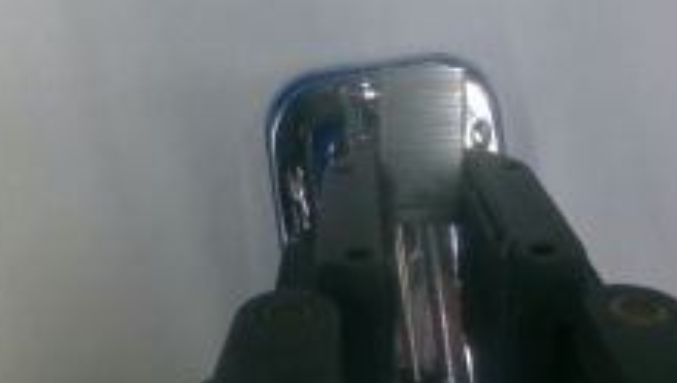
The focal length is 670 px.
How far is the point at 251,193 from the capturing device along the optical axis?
0.568ft

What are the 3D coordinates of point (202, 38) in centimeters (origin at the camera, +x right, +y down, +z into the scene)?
(-3.5, -3.9, 17.2)

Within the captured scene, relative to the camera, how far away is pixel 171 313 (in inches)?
6.95

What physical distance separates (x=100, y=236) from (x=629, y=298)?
0.458ft

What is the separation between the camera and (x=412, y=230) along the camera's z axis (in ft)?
0.383

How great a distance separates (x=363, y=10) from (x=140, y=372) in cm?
11.0

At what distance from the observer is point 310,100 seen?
156 millimetres

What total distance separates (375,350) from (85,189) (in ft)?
0.406

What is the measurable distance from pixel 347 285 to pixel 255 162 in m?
0.101

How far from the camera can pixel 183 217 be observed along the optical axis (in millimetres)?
175

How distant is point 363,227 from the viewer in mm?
84

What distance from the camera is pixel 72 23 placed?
6.84 inches

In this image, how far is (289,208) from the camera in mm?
158

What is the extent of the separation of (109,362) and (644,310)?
145mm

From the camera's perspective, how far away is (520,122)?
167 mm

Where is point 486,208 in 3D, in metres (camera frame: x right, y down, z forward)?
(0.020, 0.002, 0.090)

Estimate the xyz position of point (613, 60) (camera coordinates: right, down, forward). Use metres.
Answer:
(0.069, -0.033, 0.164)
